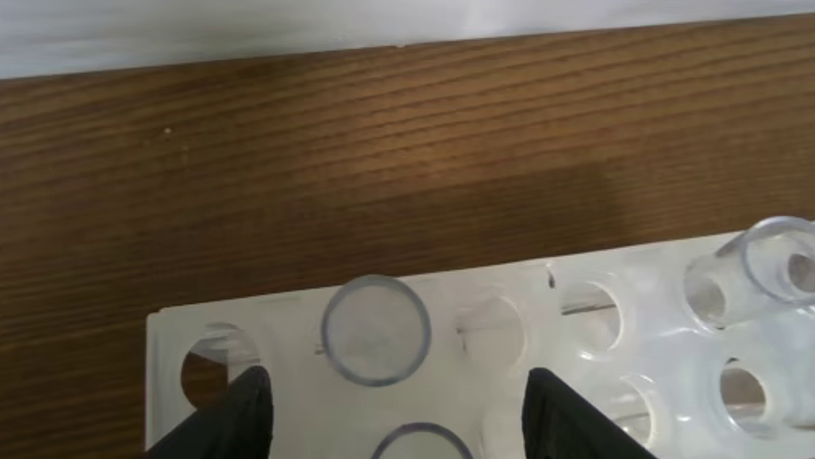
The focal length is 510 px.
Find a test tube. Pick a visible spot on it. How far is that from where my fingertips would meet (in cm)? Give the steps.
Where the fingertips would meet: at (395, 400), depth ≈ 9.6 cm
Test tube: at (774, 273), depth ≈ 13.1 cm
Ahead = object depth − fingertip depth = 13.1 − 9.6 = 3.5 cm
Right of the fingertips ≈ 9.8 cm
Down from the fingertips ≈ -2.0 cm
Distance = √(ahead² + right² + down²) = √(3.5² + 9.8² + (-2.0)²) = 10.6 cm
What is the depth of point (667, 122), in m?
0.26
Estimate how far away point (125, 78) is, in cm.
24.3
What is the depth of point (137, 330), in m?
0.20
